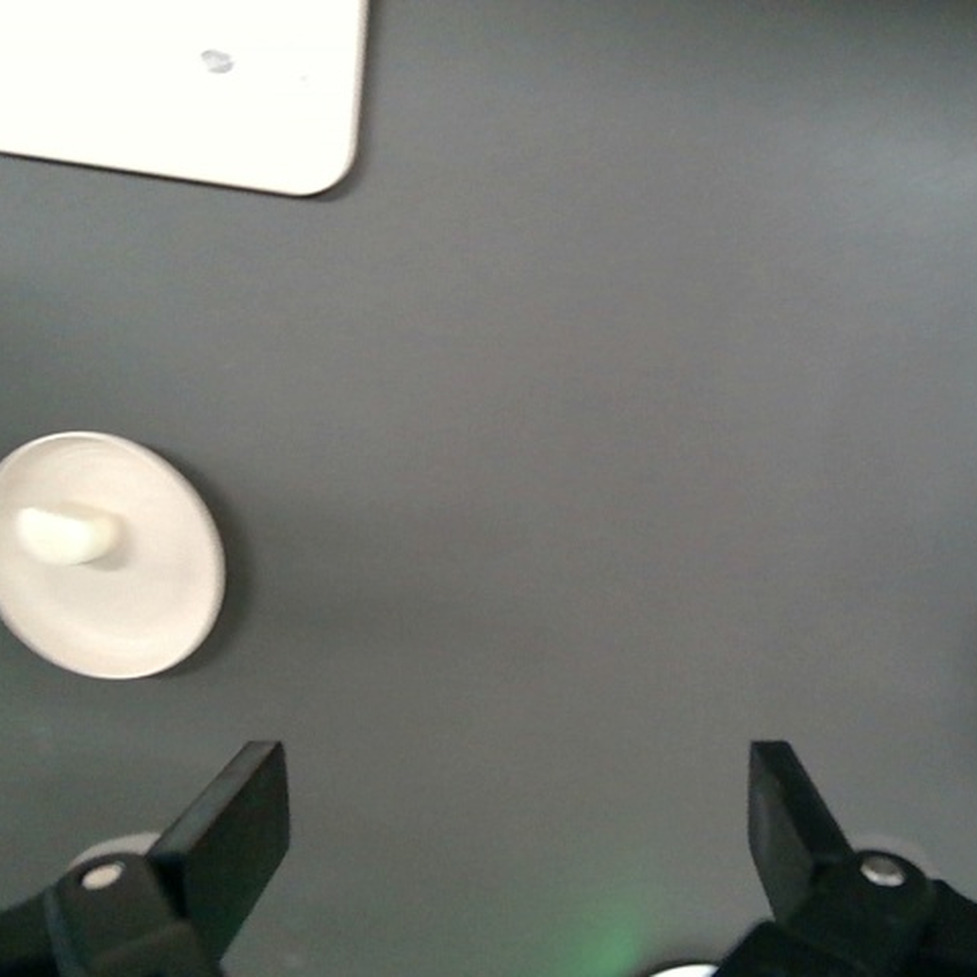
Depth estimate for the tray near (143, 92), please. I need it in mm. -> I'd estimate 541 millimetres.
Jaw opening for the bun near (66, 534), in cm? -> 3.9 centimetres
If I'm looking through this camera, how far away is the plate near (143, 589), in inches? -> Roughly 24.3 inches.
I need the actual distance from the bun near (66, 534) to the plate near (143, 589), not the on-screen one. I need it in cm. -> approx 7.2 centimetres
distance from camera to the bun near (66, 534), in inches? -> Depth: 22.6 inches.
